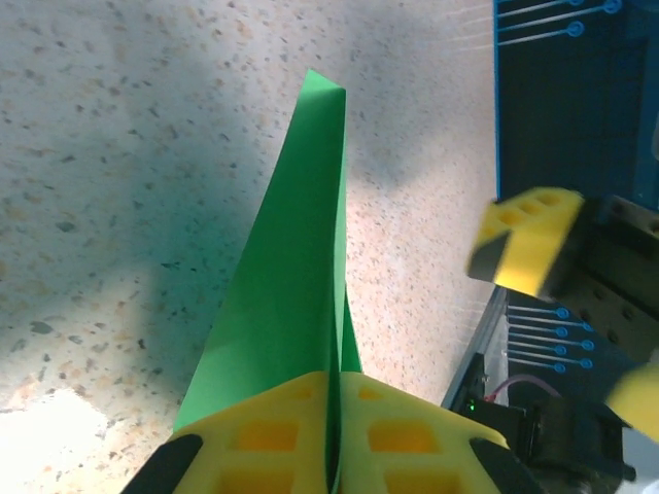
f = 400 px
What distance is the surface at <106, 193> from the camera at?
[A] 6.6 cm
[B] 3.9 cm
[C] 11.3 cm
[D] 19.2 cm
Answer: [C] 11.3 cm
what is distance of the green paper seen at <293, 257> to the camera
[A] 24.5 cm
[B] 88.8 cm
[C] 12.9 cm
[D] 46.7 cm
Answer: [C] 12.9 cm
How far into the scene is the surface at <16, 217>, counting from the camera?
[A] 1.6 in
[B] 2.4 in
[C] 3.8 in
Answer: [C] 3.8 in
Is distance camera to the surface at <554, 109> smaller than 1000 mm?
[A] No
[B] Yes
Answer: [B] Yes
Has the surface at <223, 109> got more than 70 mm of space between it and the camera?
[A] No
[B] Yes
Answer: [B] Yes
